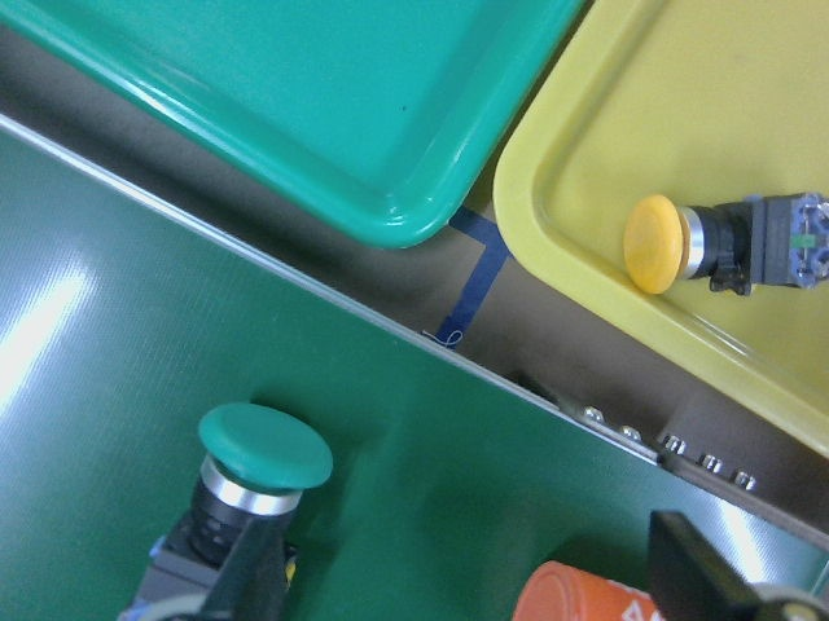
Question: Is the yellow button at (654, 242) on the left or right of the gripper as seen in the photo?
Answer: Right

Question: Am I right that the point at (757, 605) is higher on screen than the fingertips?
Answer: No

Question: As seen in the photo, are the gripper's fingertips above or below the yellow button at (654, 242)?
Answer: Below

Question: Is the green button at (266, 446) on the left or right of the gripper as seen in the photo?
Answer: Left

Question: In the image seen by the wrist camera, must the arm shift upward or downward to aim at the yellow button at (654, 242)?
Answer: Up

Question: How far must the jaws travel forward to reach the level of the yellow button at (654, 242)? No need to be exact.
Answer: Around 3in

